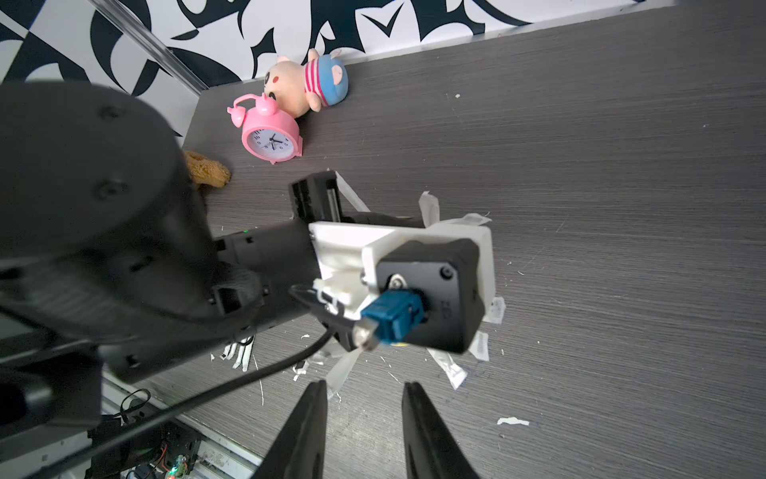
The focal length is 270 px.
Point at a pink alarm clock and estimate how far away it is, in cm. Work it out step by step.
Pixel: (271, 139)
Endpoints: (241, 140), (291, 117)
Apparent size = √((291 - 241)² + (140 - 117)²) = 55 px
Physical size ≈ 10.1 cm
Depth = focal length × physical size / apparent size = 270 × 10.1 / 55 = 49.6 cm
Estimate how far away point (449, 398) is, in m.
0.345
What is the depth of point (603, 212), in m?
0.337
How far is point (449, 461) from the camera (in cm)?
6.0
